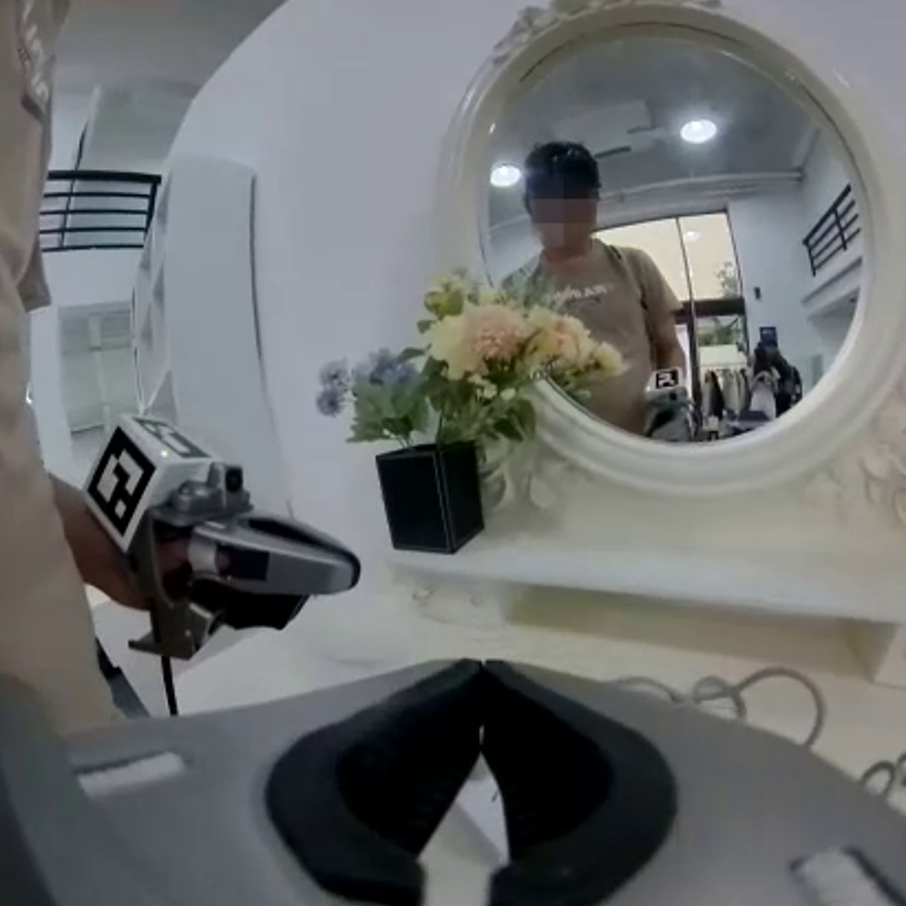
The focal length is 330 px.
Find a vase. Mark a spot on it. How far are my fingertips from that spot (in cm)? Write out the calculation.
Where the fingertips would meet: at (461, 648), depth ≈ 10.7 cm
Vase: at (429, 482), depth ≈ 35.7 cm
Ahead = object depth - fingertip depth = 35.7 - 10.7 = 25.0 cm
Right of the fingertips ≈ -5.0 cm
Down from the fingertips ≈ -6.4 cm
Total distance = √(ahead² + right² + down²) = √(25.0² + (-5.0)² + (-6.4)²) = 26.3 cm
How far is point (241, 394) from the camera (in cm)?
81.9
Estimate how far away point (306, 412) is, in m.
0.756
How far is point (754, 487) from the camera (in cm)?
28.0
